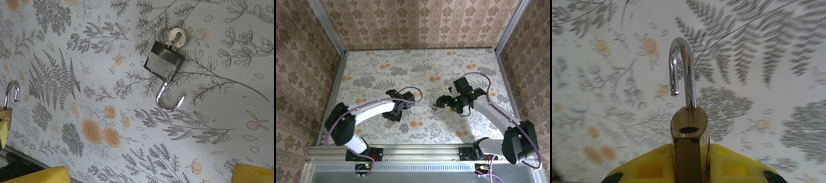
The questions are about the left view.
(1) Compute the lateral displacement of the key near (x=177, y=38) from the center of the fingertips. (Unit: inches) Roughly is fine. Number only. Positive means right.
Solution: +1
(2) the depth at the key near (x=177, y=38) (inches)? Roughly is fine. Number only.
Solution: 6
